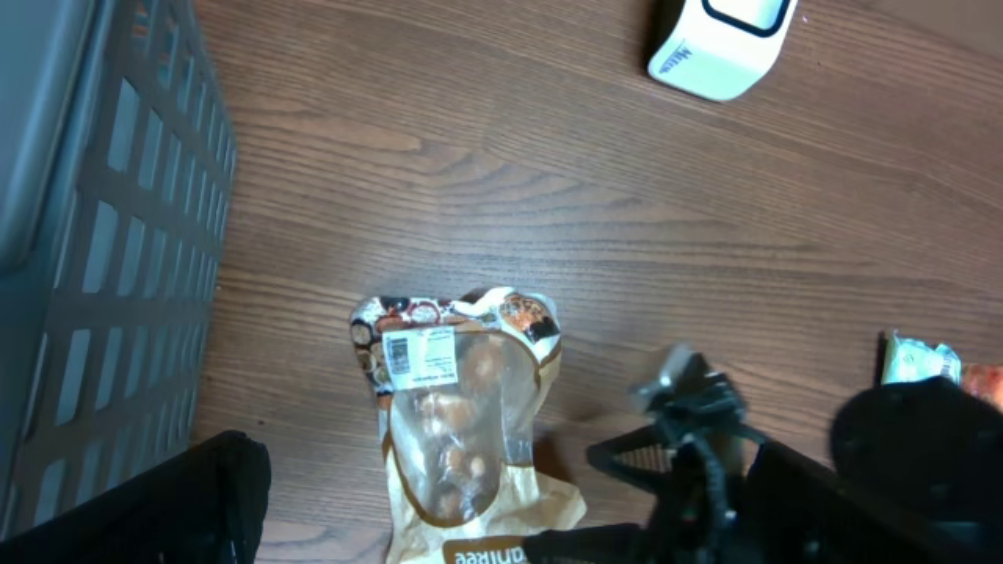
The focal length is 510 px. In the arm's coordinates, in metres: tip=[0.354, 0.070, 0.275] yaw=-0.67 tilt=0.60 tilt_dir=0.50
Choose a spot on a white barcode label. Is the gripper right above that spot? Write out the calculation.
White barcode label: at (419, 350)
Spot straight below the gripper: (403, 367)
Offset right in the picture: about 0.010 m
Offset up in the picture: about 0.012 m
Picture right, in the arm's axes = (cos(yaw), sin(yaw)) = (cos(-0.67), sin(-0.67)) = (0.784, -0.621)
Picture up, in the arm's axes = (-sin(yaw), cos(yaw)) = (0.621, 0.784)
Move = offset right * picture right + offset up * picture up = 0.010 * (0.784, -0.621) + 0.012 * (0.621, 0.784) = (0.015, 0.003) m
New position = tip + move = (0.354, 0.070) + (0.015, 0.003) = (0.369, 0.073) m
Length of the move = sqrt(0.015^2 + 0.003^2) = 0.015 m
Lined up (within 0.02 m)? 0.015 < 0.02, so yes
